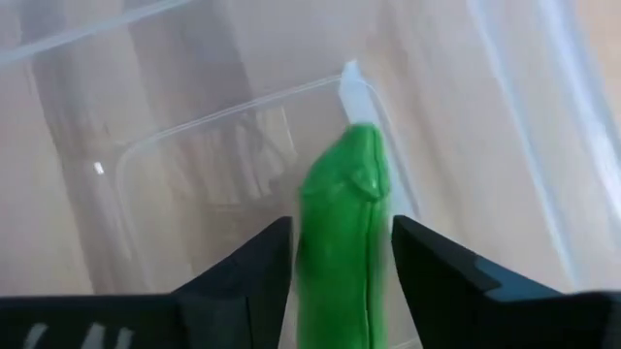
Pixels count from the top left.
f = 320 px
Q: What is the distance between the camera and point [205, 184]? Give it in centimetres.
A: Roughly 13.2 cm from the viewpoint.
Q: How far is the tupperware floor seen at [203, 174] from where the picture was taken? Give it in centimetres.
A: I'd say 13.2 cm.
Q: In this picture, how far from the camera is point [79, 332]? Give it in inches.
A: That's 1.4 in.
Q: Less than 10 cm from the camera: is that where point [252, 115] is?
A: No.
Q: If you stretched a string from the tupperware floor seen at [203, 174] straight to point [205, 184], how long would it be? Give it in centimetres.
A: I'd say 0.4 cm.
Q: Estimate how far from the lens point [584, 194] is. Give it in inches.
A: Its depth is about 5.4 in.
